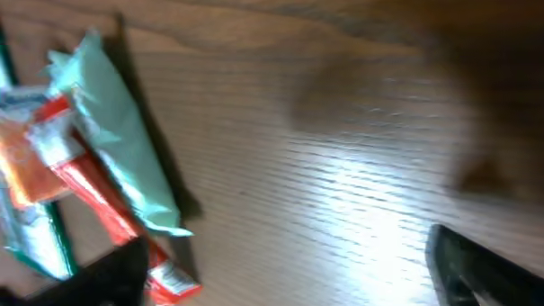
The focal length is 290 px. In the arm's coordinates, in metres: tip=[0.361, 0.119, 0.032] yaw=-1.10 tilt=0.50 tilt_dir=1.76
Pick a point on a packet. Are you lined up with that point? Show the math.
Packet: at (57, 143)
Where the gripper would land: (330, 199)
Gap right in the picture ≈ -0.133 m
Gap up in the picture ≈ 0.018 m
Picture right, in the arm's axes = (cos(yaw), sin(yaw)) = (cos(-1.10), sin(-1.10)) = (0.454, -0.891)
Picture up, in the arm's axes = (-sin(yaw), cos(yaw)) = (0.891, 0.454)
Move = gap right × picture right + gap up × picture up = -0.133 × (0.454, -0.891) + 0.018 × (0.891, 0.454) = (-0.044, 0.127) m
Target = tip + move = (0.361, 0.119) + (-0.044, 0.127) = (0.317, 0.246) m
Length of the move = √((-0.044)² + 0.127²) = 0.134 m
Lined up (within 0.02 m)? 0.134 ≥ 0.02, so no
